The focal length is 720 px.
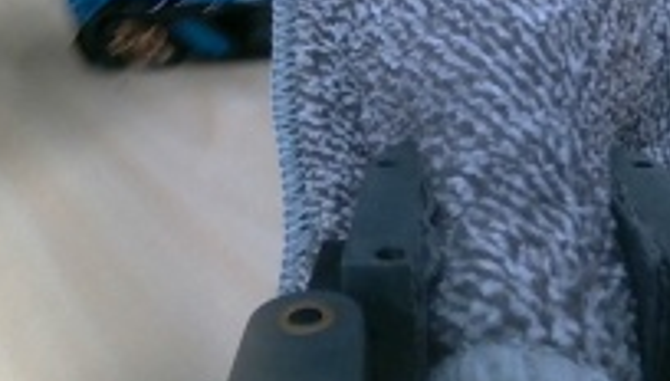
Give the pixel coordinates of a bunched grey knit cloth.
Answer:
[540, 47]

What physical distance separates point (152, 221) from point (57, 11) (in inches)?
3.94

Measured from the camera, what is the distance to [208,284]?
0.177 metres

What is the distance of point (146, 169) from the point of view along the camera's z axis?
0.662 feet

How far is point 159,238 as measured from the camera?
18.7 cm

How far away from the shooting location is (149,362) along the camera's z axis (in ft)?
0.551

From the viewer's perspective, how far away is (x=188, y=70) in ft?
0.726

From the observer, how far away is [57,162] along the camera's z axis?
0.210 m

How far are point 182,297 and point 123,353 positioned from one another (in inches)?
0.67

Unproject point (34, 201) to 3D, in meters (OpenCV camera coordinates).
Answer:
(-0.078, 0.003, 0.203)

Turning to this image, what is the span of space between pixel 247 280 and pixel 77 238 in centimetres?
4.8

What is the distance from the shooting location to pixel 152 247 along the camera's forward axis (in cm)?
18.6

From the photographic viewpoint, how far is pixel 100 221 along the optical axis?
194mm

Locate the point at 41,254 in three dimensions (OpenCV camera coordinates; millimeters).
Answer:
(-72, 16, 192)
